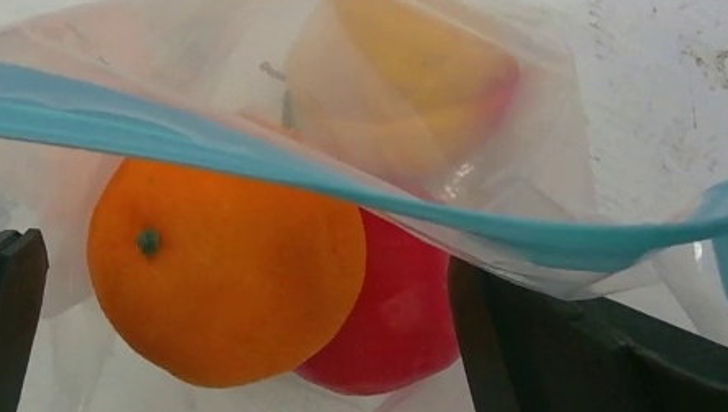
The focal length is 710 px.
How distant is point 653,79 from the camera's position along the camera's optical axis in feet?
0.972

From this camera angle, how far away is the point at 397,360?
23.6 centimetres

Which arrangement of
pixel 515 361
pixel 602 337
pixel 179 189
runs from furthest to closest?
pixel 179 189
pixel 515 361
pixel 602 337

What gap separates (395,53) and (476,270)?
0.614 feet

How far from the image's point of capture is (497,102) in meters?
0.302

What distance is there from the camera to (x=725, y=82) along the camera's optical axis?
11.54 inches

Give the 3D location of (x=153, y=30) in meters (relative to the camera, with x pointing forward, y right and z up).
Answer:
(0.321, -0.099, 0.083)

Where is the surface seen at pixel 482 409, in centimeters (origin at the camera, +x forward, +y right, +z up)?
(13.6, 2.1, -3.7)

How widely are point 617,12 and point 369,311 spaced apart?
0.542ft

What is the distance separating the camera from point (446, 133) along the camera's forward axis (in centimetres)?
30.2

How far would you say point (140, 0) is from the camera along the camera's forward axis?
12.78 inches

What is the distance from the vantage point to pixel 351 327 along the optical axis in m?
0.229

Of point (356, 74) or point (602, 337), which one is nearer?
point (602, 337)

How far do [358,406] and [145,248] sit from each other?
0.166 m

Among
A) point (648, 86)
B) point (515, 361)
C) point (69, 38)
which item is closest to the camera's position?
point (515, 361)

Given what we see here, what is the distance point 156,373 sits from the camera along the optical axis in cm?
31.7

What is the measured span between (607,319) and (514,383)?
2.3 cm

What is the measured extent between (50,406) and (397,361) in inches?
7.28

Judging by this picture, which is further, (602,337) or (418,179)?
(418,179)

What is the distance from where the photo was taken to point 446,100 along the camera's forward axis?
303mm

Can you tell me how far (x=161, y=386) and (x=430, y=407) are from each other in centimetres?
11.8

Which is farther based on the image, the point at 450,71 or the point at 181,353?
the point at 450,71

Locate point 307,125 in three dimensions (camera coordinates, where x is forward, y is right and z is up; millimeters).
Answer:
(307, -25, 35)
